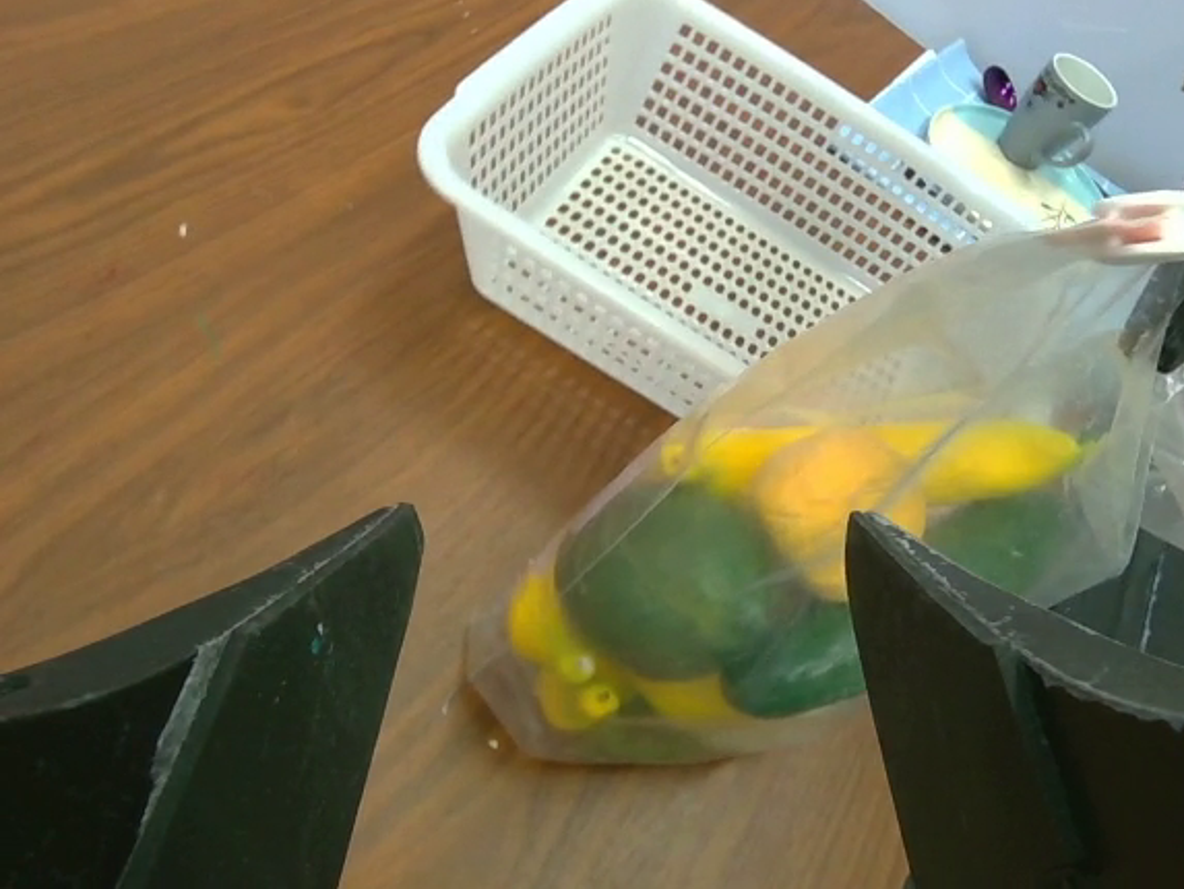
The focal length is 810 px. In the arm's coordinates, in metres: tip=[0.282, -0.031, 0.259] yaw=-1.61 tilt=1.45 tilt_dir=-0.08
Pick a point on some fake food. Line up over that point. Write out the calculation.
Fake food: pixel (796, 519)
Where the gripper would land: (471, 770)
Offset right in the picture: about 0.075 m
Offset up in the picture: about 0.049 m
Picture right, in the arm's axes = (cos(yaw), sin(yaw)) = (cos(-1.61), sin(-1.61)) = (-0.039, -0.999)
Picture up, in the arm's axes = (-sin(yaw), cos(yaw)) = (0.999, -0.039)
Move = offset right * picture right + offset up * picture up = 0.075 * (-0.039, -0.999) + 0.049 * (0.999, -0.039) = (0.046, -0.077) m
New position = tip + move = (0.282, -0.031) + (0.046, -0.077) = (0.328, -0.108) m
Length of the move = sqrt(0.046^2 + (-0.077)^2) = 0.090 m
Lined up already (within 0.02 m)? 0.090 >= 0.02, so no
